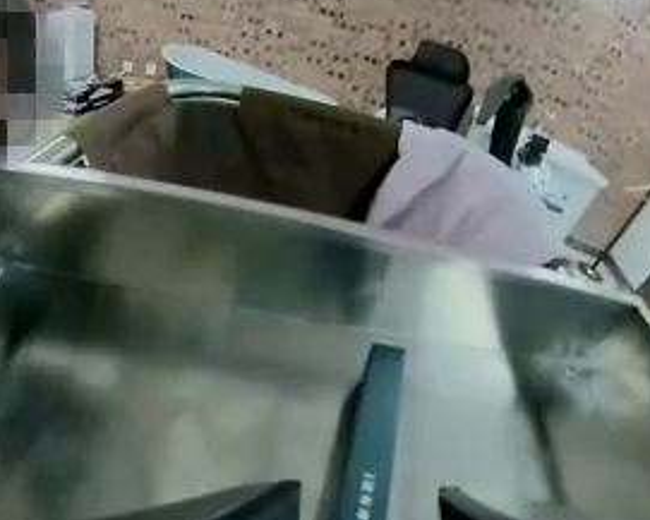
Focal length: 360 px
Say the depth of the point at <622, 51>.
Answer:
Around 2.1 m
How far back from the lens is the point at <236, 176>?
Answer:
Around 0.5 m
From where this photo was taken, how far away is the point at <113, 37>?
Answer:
Around 3.2 m
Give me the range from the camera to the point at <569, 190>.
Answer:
Around 2.7 m
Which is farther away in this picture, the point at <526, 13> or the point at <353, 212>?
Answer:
The point at <526, 13>
